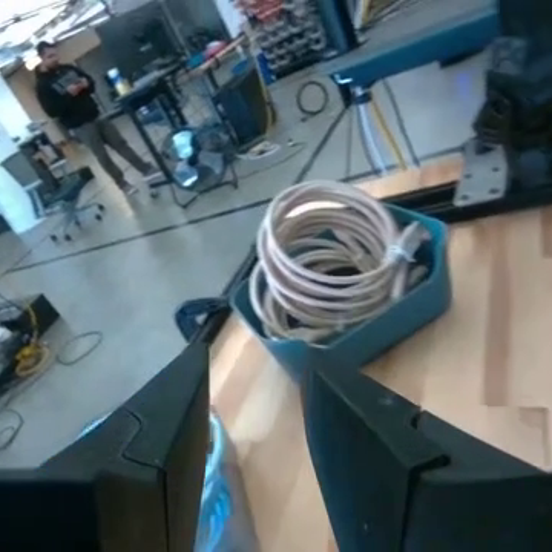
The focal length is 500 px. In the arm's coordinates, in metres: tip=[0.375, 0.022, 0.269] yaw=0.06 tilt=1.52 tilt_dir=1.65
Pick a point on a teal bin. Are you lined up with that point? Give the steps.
Teal bin: at (361, 345)
Spot straight below the gripper: below the image
Gap right in the image ~ 0.047 m
Gap up in the image ~ 0.301 m
Image right, in the arm's axes = (cos(yaw), sin(yaw)) = (cos(0.06), sin(0.06)) = (0.998, 0.060)
Image up, in the arm's axes = (-sin(yaw), cos(yaw)) = (-0.060, 0.998)
Move = gap right * image right + gap up * image up = 0.047 * (0.998, 0.060) + 0.301 * (-0.060, 0.998) = (0.029, 0.303) m
Goal = tip + move = (0.375, 0.022) + (0.029, 0.303) = (0.404, 0.325) m
Length of the move = sqrt(0.029**2 + 0.303**2) = 0.304 m
Lined up (within 0.02 m)? 0.304 >= 0.02, so no
